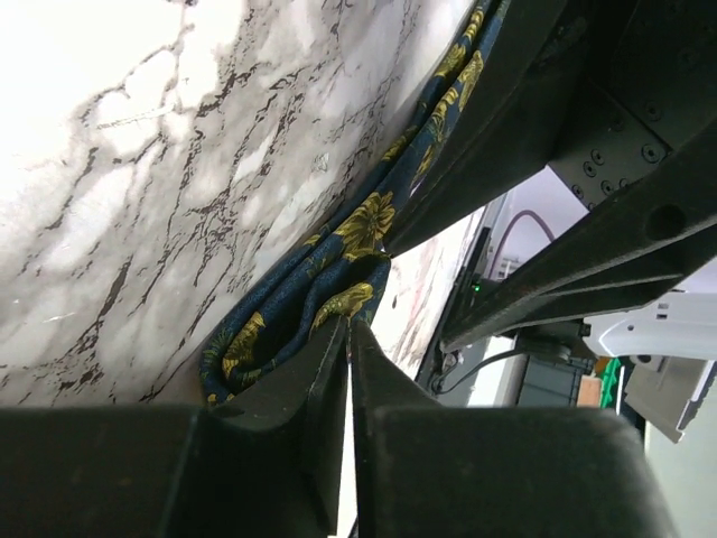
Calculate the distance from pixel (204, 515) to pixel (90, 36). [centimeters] The distance is about 7.9 cm.
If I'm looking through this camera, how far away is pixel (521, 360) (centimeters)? The depth is 264.7 cm.
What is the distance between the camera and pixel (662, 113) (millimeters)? The depth is 125 mm.
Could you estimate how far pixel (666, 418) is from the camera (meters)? The camera is 0.743 m from pixel (666, 418).
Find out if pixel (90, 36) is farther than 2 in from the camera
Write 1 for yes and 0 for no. 1
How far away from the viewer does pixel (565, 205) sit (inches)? 28.7 in or so.
